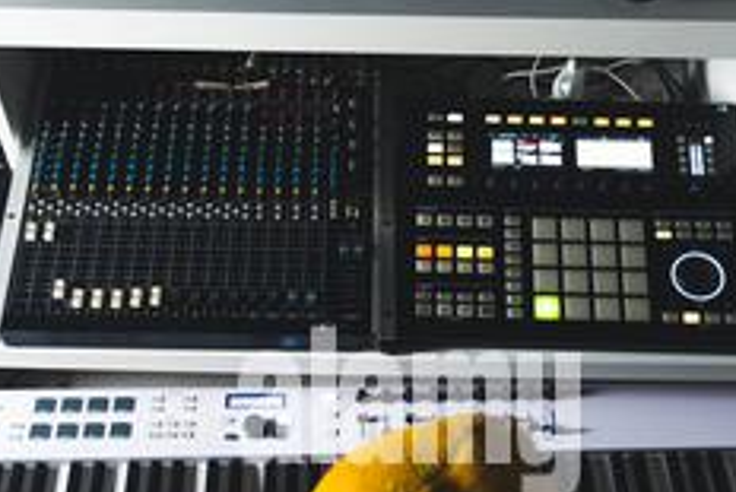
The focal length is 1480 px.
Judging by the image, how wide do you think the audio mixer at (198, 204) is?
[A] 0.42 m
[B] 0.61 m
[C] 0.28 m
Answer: A
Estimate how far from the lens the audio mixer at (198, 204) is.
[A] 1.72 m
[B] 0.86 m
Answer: A
